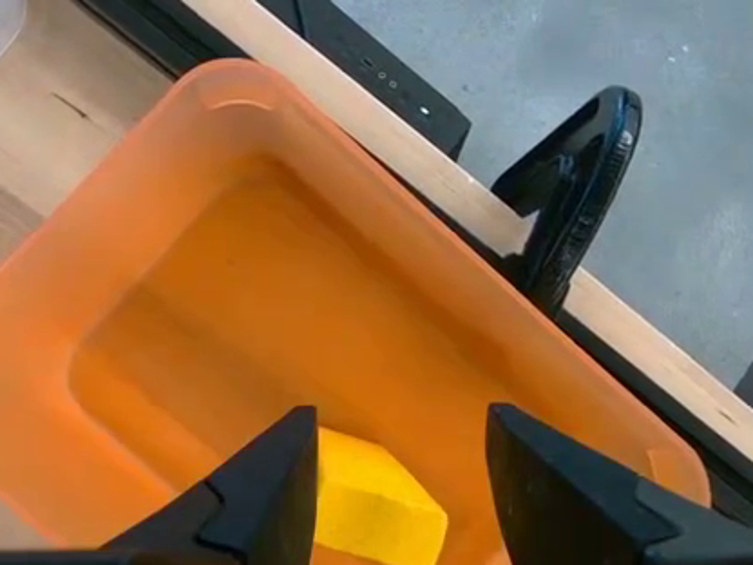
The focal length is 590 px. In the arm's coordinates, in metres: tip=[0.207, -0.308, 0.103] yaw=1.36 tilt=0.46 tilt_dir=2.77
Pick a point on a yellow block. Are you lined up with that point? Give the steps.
Yellow block: at (381, 515)
Where the gripper would land: (356, 404)
Offset right in the image: about -0.004 m
Offset up in the image: about -0.020 m
Image right, in the arm's axes = (cos(yaw), sin(yaw)) = (cos(1.36), sin(1.36)) = (0.209, 0.978)
Image up, in the arm's axes = (-sin(yaw), cos(yaw)) = (-0.978, 0.209)
Move = offset right * image right + offset up * image up = -0.004 * (0.209, 0.978) + (-0.020) * (-0.978, 0.209) = (0.019, -0.008) m
New position = tip + move = (0.207, -0.308) + (0.019, -0.008) = (0.226, -0.316) m
Distance to move = sqrt(0.019^2 + (-0.008)^2) = 0.021 m
Lined up (within 0.02 m)? 0.021 >= 0.02, so no
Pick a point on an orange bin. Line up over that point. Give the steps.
Orange bin: at (239, 287)
Where the gripper would land: (356, 404)
Offset right in the image: about -0.045 m
Offset up in the image: about 0.044 m
Image right, in the arm's axes = (cos(yaw), sin(yaw)) = (cos(1.36), sin(1.36)) = (0.209, 0.978)
Image up, in the arm's axes = (-sin(yaw), cos(yaw)) = (-0.978, 0.209)
Move = offset right * image right + offset up * image up = -0.045 * (0.209, 0.978) + 0.044 * (-0.978, 0.209) = (-0.052, -0.035) m
New position = tip + move = (0.207, -0.308) + (-0.052, -0.035) = (0.155, -0.343) m
Distance to move = sqrt((-0.052)^2 + (-0.035)^2) = 0.063 m
Lined up before the move (within 0.02 m)? 0.063 >= 0.02, so no
